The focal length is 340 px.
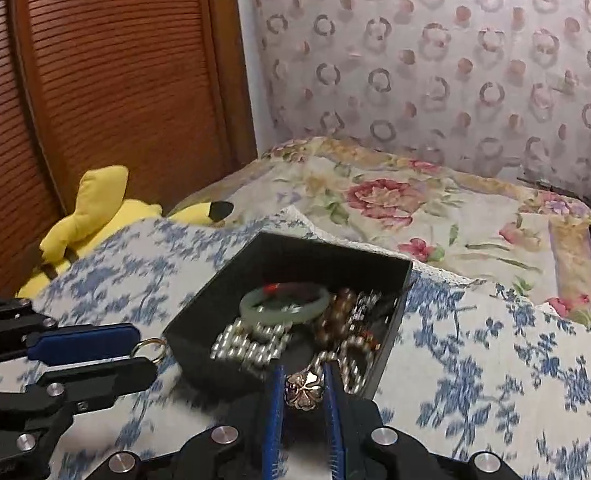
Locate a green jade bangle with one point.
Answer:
(283, 305)

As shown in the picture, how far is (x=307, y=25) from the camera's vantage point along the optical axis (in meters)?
1.780

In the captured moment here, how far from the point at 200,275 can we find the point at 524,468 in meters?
0.332

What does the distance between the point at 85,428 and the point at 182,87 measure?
1134 mm

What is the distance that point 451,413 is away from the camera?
7.16 inches

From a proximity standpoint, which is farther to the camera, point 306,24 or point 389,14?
point 306,24

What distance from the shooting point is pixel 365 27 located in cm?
164.6

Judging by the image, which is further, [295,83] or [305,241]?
[295,83]

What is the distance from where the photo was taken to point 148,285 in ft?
1.089

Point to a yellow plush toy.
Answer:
[99,221]

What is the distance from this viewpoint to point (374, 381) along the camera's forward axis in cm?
18.3

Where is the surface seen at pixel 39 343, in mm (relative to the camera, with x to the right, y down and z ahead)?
(-122, 43, 118)

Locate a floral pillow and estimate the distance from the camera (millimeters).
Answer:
[414, 209], 981 millimeters

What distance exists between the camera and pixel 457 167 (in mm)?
1837

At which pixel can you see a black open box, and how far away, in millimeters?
(202,356), 180 millimeters

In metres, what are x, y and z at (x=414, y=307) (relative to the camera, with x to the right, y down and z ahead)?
(0.101, 0.056, 0.268)

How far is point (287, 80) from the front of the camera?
6.729 feet

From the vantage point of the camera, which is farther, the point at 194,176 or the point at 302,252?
the point at 194,176

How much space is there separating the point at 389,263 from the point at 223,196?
0.867m

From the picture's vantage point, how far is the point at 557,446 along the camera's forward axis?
0.458 ft

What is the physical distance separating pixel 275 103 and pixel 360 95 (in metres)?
0.594
